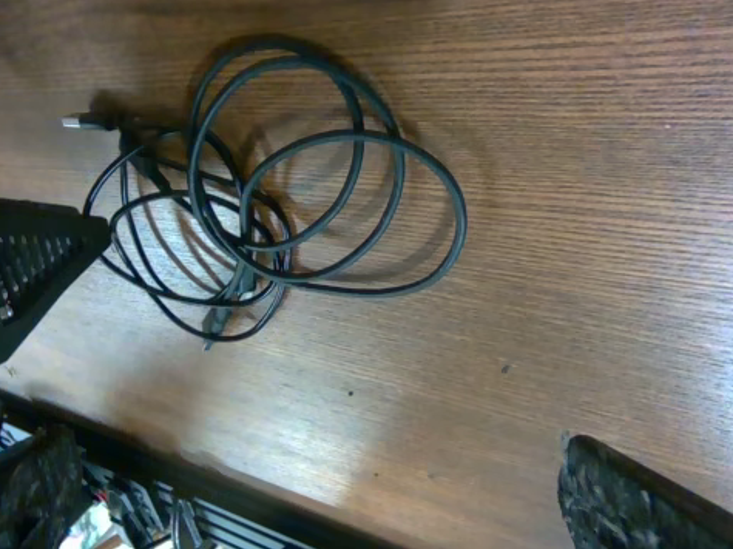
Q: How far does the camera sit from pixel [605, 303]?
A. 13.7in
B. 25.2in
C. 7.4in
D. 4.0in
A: C.
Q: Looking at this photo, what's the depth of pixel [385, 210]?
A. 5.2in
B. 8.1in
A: B.
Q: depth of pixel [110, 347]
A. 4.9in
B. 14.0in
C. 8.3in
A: B.
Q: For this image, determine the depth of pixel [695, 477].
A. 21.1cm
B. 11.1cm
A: A.
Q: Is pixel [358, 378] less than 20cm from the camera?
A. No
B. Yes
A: A.
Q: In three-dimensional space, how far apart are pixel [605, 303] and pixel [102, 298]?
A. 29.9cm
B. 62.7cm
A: A.
